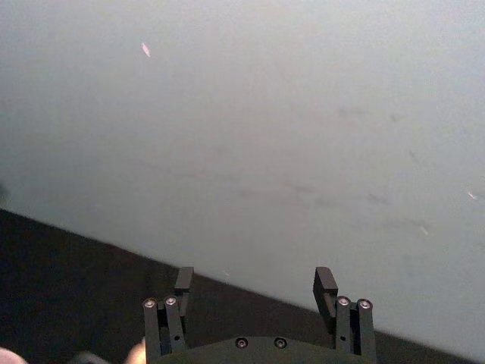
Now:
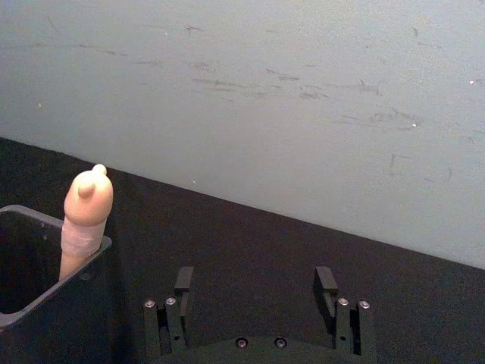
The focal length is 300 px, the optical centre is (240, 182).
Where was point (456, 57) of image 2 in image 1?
[454, 174]
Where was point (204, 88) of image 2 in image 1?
[233, 196]
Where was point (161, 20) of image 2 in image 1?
[196, 144]
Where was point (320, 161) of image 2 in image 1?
[341, 260]
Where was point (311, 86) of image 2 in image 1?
[326, 196]
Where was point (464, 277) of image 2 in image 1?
out of view
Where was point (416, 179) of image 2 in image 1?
[436, 280]
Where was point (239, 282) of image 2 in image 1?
out of view
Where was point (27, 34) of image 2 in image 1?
[92, 154]
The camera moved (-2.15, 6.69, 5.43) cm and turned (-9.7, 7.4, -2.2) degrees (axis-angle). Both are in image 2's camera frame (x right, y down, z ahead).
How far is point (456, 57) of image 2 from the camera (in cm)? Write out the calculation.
Same point in image 1: (454, 174)
Lens distortion: small
With the camera's turn undone = (454, 174) rotated by (9.7, -7.4, 2.2) degrees = (404, 132)
Disparity in y = 132 − 57 = 75 px
Pixels from centre = 132 − 182 = -50 px
Depth = (focal length × move down − pixels from centre × move ahead) / disparity = (300 × 6.69 − (-50) × 5.43) / 75 = (2007 − (-271.5)) / 75 = 2278.5 / 75 = 30.4 cm
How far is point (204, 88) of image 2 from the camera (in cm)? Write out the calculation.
Same point in image 1: (233, 196)
Lens distortion: small
With the camera's turn undone = (233, 196) rotated by (9.7, -7.4, 2.2) degrees = (194, 144)
Disparity in y = 144 − 88 = 56 px
Pixels from centre = 144 − 182 = -38 px
Depth = (focal length × move down − pixels from centre × move ahead) / disparity = (300 × 6.69 − (-38) × 5.43) / 56 = (2007 − (-206.34)) / 56 = 2213.34 / 56 = 39.5 cm
